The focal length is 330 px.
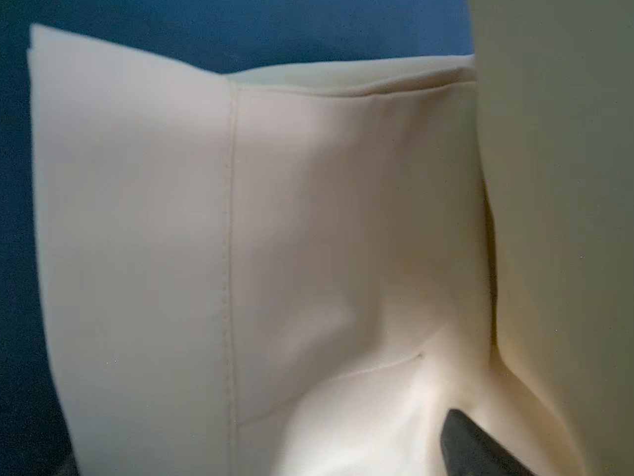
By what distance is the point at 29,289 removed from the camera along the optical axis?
0.079 metres

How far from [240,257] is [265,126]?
0.041m

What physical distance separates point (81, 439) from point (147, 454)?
1.8 centimetres

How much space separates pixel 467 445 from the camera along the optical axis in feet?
0.284

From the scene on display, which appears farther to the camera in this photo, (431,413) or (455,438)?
(431,413)

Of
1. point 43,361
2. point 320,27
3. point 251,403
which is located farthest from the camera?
point 320,27

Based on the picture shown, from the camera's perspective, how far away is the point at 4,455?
0.076 m

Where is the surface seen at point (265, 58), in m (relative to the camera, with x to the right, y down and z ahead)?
(-0.019, -0.059, 0.116)

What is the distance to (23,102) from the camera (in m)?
0.078

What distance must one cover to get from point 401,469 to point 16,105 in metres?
0.171

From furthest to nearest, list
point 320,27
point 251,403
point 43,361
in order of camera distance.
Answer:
point 320,27 > point 251,403 > point 43,361

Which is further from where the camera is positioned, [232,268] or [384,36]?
[384,36]

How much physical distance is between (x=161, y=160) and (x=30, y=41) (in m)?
0.041

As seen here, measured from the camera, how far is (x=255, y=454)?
0.330ft

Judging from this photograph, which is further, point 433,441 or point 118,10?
point 433,441

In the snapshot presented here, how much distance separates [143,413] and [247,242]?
0.055 metres

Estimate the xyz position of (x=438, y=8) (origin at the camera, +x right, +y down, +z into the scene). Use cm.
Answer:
(5.6, -10.1, 16.7)

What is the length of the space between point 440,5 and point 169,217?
0.519 ft

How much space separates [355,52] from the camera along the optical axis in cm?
13.9

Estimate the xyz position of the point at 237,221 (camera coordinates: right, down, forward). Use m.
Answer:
(-0.026, -0.005, 0.102)

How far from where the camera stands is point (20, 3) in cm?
7.7

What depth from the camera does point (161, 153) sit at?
95 millimetres

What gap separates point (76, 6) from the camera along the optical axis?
8.4 cm
